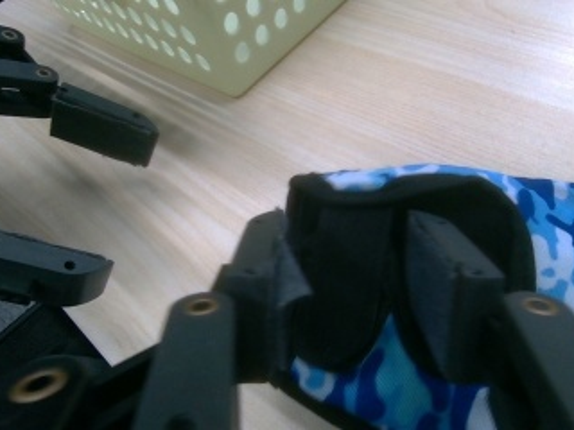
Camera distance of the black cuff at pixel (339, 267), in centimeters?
9.4 centimeters
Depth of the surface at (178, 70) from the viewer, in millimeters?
231 millimeters
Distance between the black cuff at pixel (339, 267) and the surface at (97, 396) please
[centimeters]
5.5 centimeters
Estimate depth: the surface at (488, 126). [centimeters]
16.2 centimeters
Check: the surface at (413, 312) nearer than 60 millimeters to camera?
No
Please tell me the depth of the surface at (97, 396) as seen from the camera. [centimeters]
6.0 centimeters
